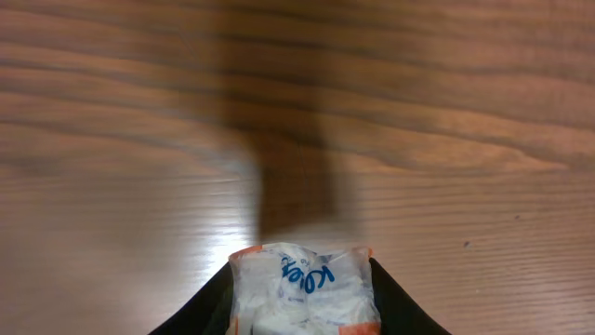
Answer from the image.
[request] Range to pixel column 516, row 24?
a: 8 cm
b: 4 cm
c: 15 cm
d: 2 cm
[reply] c
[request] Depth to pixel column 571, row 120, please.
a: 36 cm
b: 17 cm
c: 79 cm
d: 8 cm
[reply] b
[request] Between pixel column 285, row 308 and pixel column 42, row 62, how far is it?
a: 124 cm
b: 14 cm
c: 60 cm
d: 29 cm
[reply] b
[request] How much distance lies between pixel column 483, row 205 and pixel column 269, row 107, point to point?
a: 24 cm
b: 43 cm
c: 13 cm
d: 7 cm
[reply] c
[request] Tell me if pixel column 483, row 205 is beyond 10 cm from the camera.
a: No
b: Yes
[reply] b
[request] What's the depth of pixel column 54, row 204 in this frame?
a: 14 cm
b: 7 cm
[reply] a
